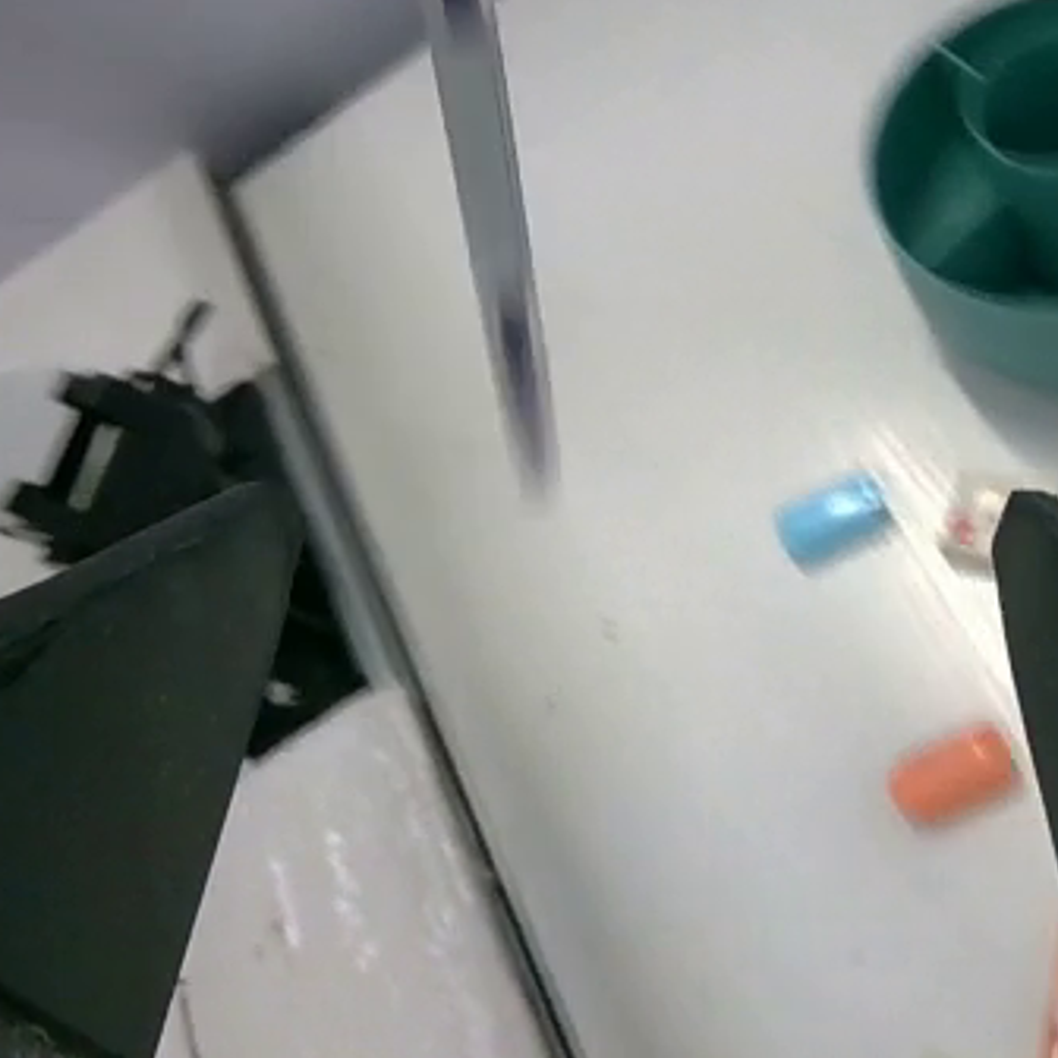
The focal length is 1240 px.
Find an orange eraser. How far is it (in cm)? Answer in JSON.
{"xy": [949, 776], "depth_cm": 44.7}
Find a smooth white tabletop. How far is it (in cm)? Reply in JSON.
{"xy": [722, 338], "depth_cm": 58.1}
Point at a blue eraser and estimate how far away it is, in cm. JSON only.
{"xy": [839, 521], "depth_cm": 50.6}
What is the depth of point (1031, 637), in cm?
13.5
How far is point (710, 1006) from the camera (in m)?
0.453
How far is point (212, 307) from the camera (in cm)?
70.5
